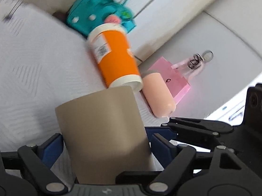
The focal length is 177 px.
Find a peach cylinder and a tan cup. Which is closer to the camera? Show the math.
Peach cylinder: pixel (159, 94), depth ≈ 39.6 cm
Tan cup: pixel (103, 131), depth ≈ 12.0 cm
Depths: 12.0 < 39.6
Answer: tan cup
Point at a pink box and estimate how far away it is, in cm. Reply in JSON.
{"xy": [174, 80], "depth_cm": 97.3}
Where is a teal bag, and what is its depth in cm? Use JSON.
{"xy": [101, 11], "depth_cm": 73.1}
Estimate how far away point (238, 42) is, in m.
0.774
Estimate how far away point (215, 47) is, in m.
0.899
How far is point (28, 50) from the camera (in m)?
0.229
